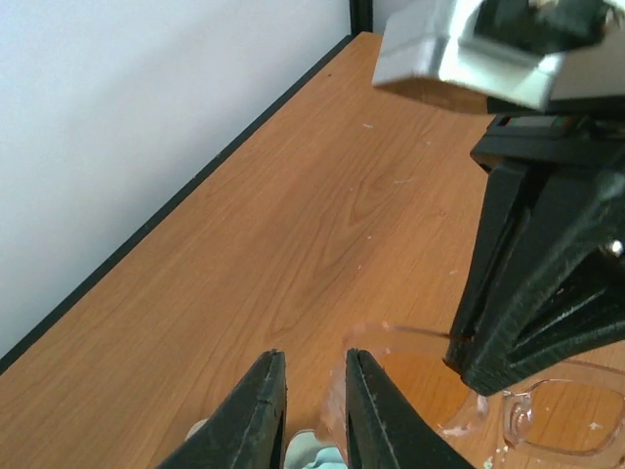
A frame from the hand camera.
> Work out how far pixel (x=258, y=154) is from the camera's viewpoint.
Around 476 mm
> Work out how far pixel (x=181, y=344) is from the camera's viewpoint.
Around 343 mm
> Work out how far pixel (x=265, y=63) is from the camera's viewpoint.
Around 517 mm
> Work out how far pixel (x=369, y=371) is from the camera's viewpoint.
Around 79 mm
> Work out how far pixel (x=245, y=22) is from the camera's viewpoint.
Around 461 mm
